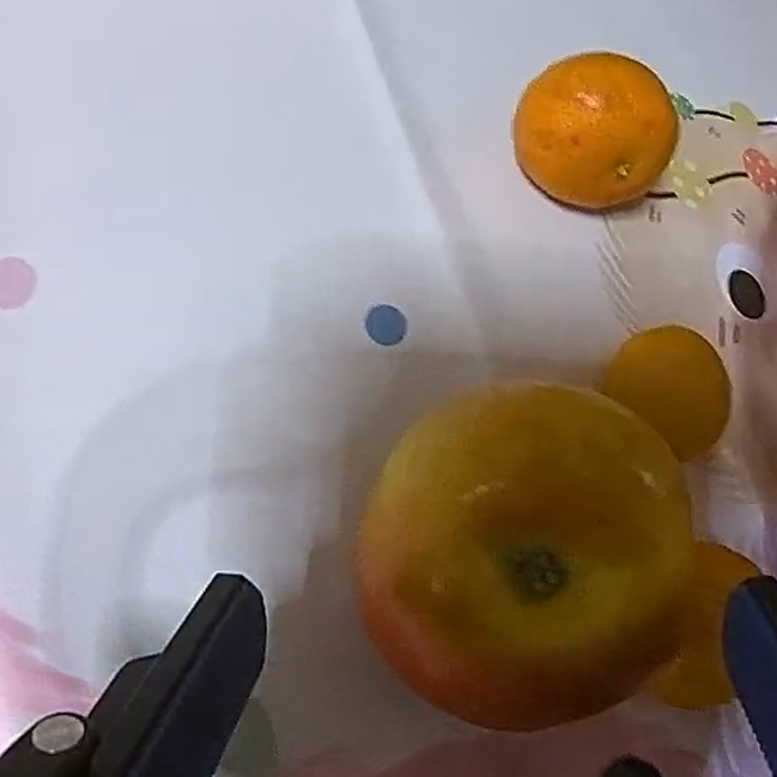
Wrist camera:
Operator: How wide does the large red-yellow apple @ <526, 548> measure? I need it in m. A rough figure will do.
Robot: I'd put it at 0.06 m.
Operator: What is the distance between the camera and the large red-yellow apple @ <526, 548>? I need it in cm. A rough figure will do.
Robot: That's 12 cm.
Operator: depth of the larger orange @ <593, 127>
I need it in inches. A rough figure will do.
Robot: Depth: 7 in.
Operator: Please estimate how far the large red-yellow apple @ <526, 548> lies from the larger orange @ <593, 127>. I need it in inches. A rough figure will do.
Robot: I get 4 in.
